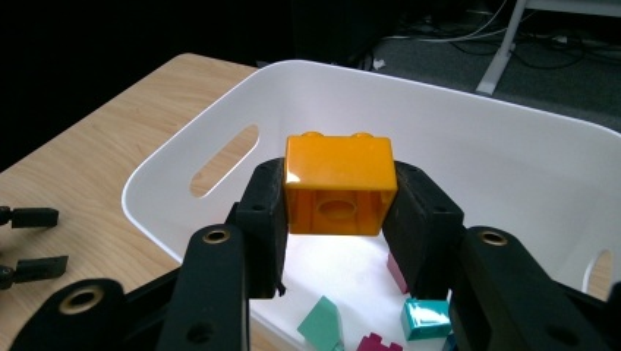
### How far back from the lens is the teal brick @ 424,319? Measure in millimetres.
Somewhere near 230 millimetres.

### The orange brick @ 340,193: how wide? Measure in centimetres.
Approximately 3.2 centimetres.

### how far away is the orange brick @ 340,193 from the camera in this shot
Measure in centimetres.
I'd say 9.0 centimetres.

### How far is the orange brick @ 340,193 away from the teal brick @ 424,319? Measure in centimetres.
My estimate is 18.7 centimetres.

